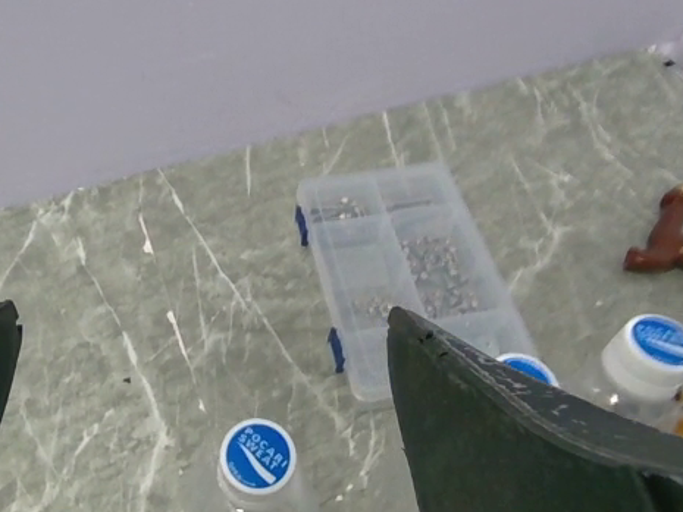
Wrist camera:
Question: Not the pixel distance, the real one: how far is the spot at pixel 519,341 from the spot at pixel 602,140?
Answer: 297 mm.

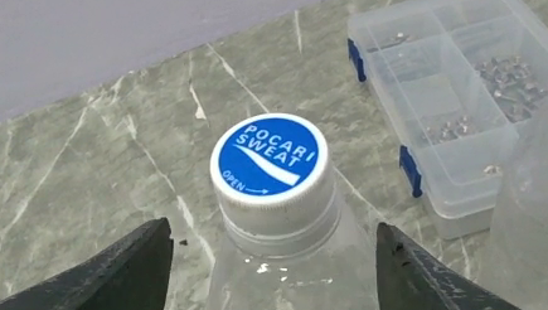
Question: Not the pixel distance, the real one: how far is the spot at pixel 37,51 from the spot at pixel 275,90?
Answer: 209 mm.

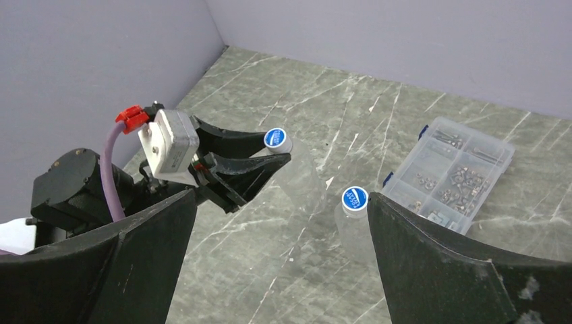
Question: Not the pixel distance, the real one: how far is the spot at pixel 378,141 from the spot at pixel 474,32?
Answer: 245 mm.

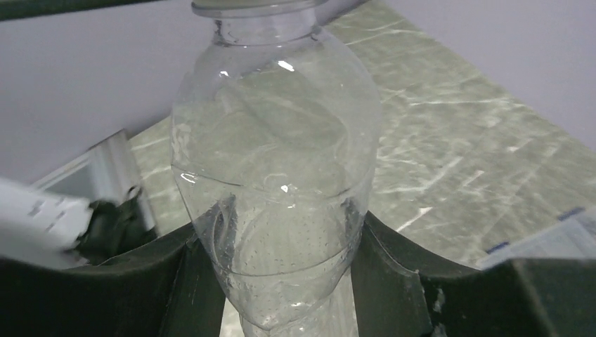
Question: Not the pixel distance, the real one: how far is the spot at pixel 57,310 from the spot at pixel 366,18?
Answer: 822 mm.

